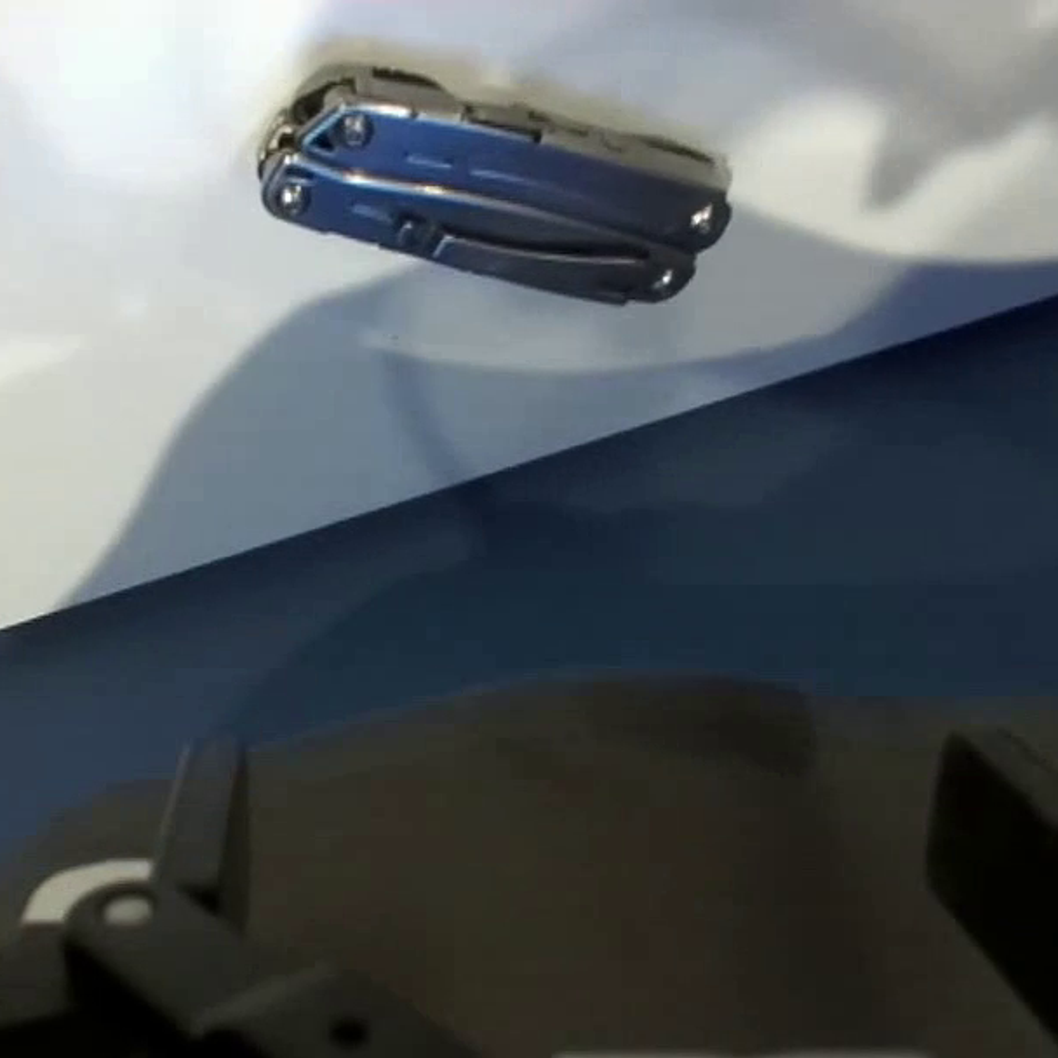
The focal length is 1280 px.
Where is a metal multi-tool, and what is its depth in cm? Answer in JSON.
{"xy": [562, 206], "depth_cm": 26.5}
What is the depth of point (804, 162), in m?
0.274
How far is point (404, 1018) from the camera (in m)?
0.093
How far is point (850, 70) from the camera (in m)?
0.258
